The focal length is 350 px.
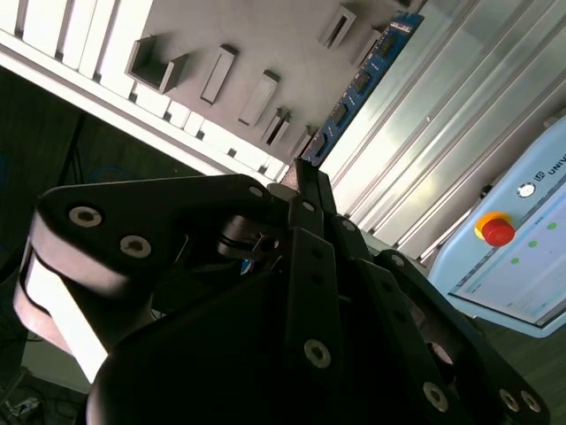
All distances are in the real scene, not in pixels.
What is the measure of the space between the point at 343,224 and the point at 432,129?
0.946 feet

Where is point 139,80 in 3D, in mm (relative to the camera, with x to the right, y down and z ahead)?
(-130, -118, 317)

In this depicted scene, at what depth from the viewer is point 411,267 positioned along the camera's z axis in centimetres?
12.6

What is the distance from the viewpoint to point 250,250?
114 millimetres

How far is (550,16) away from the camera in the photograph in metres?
0.31

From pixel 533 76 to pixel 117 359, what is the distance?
0.42 meters

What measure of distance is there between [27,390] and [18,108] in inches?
69.29

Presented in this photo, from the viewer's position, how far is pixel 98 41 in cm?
34.4

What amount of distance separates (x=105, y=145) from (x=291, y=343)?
1.41m

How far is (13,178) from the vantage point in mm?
1399

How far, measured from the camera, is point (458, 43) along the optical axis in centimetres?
32.5

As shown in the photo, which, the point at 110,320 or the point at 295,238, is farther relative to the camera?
the point at 295,238

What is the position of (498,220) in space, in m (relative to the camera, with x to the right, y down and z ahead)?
(0.226, 0.011, 0.363)

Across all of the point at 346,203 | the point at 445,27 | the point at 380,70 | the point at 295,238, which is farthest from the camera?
the point at 346,203

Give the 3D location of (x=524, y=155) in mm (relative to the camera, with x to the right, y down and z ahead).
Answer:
(237, -53, 338)

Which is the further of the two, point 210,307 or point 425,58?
point 425,58

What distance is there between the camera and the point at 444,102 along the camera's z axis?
13.91 inches

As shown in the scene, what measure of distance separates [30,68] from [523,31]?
0.48m

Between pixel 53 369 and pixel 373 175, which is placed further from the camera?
pixel 53 369

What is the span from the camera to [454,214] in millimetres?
420

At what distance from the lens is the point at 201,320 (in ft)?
0.23

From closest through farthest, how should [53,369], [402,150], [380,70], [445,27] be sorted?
[380,70]
[445,27]
[402,150]
[53,369]

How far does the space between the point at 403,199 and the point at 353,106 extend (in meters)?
0.27
